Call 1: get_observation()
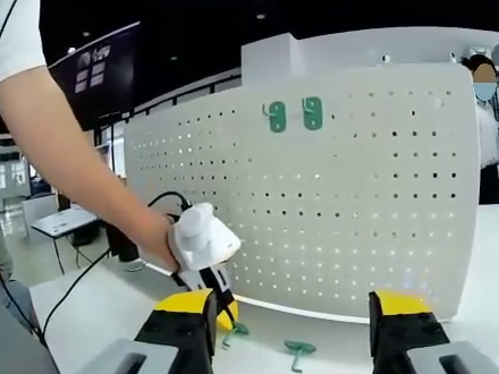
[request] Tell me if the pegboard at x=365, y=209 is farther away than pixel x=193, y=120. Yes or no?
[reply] no
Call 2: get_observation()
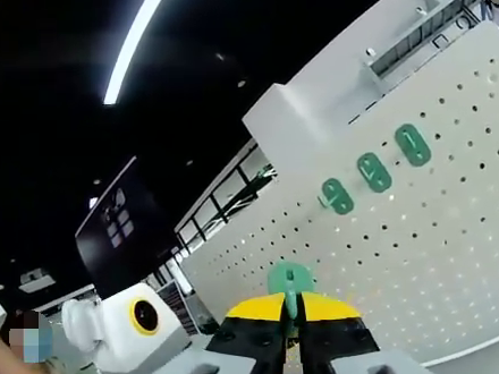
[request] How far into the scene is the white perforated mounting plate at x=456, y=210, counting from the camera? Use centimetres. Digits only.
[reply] 17.6
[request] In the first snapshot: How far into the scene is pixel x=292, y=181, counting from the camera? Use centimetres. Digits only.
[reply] 32.9
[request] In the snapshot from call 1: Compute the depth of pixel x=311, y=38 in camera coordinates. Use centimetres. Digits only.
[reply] 257.9
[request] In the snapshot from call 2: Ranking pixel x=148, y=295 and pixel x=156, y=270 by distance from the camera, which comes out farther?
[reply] pixel x=156, y=270
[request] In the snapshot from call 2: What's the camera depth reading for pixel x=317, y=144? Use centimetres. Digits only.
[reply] 263.9
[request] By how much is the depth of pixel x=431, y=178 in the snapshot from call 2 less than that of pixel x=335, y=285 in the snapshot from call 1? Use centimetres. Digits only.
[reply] 12.8
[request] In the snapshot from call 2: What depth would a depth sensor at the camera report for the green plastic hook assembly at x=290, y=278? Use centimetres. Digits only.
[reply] 13.1
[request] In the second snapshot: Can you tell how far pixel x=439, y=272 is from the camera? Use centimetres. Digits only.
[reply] 19.6
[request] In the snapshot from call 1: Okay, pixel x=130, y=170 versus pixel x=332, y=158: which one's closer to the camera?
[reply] pixel x=332, y=158
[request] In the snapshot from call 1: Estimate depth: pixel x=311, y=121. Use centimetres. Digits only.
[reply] 30.2
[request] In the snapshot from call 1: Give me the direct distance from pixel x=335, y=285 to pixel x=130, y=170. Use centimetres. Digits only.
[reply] 53.0
